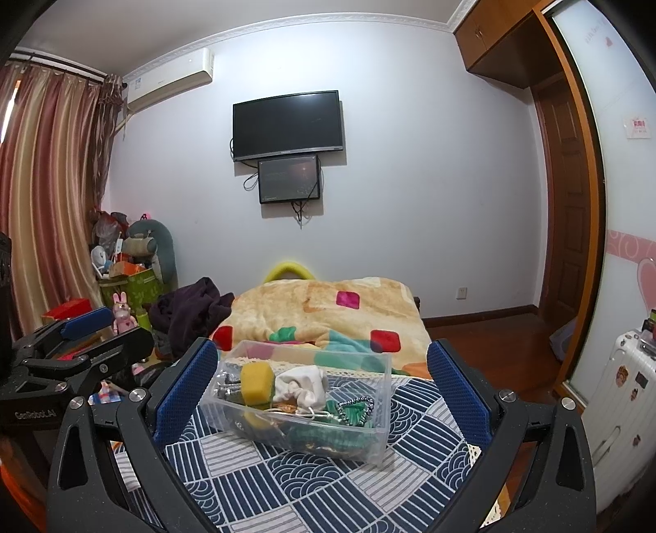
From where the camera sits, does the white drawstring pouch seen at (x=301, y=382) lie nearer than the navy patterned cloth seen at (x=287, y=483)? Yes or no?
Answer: No
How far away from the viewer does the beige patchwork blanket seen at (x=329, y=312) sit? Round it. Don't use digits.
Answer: Eighty centimetres
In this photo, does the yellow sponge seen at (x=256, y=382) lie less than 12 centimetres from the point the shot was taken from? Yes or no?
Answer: No
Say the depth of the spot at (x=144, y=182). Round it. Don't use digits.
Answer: One hundred sixty-two centimetres
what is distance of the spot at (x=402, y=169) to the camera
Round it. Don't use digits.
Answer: One hundred fifty-three centimetres
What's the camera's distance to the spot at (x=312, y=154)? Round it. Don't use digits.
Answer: One hundred forty-nine centimetres
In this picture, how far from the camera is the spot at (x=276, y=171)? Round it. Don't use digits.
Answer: One hundred fifty-one centimetres
